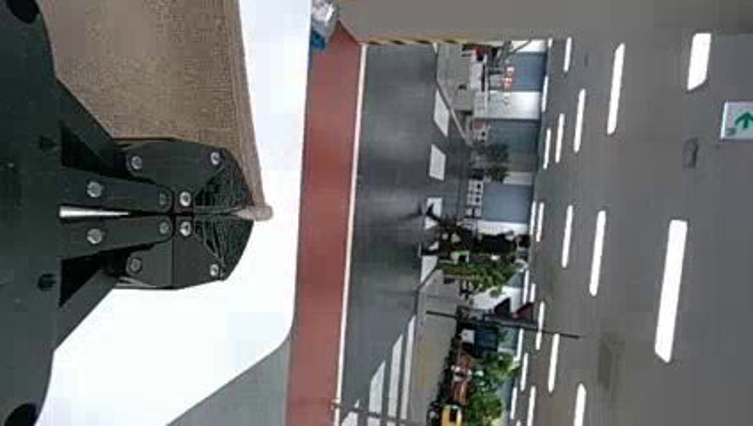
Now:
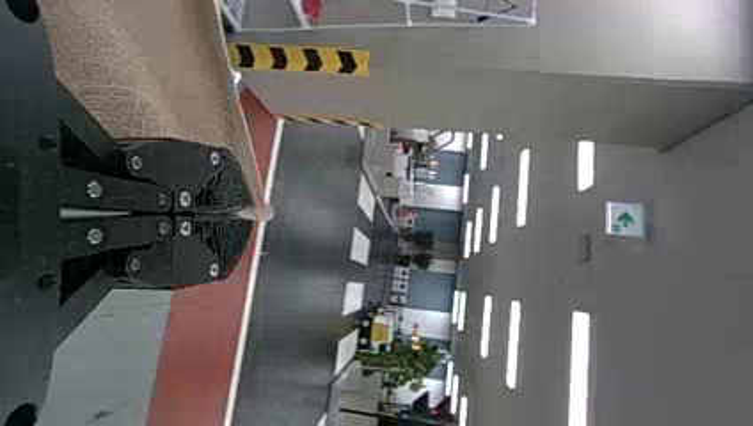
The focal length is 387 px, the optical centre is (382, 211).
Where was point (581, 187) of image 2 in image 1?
[690, 85]
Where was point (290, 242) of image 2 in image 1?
[376, 162]
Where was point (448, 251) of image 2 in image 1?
[524, 162]
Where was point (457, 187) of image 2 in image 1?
[535, 92]
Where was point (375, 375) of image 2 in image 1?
[455, 282]
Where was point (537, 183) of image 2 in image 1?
[633, 84]
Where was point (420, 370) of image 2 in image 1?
[498, 278]
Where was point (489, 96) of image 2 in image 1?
out of view
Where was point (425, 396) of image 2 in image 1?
[506, 302]
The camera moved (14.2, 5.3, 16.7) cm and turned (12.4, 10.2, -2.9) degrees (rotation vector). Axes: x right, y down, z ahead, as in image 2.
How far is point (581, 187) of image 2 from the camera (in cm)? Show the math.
Match in image 1: (690, 85)
Lens distortion: small
Without the rotation = (690, 85) rotated by (-12.4, -10.2, 2.9) degrees = (585, 193)
Shift in y = 193 - 187 = 6 px, too small to triangulate
Depth by eye: about 376.0 cm
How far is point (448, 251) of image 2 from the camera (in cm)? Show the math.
Match in image 1: (524, 162)
Lens distortion: small
Without the rotation = (524, 162) rotated by (-12.4, -10.2, 2.9) degrees = (450, 252)
Shift in x = 450 - 448 = 2 px, too small to triangulate
Depth by eye: about 1470.1 cm
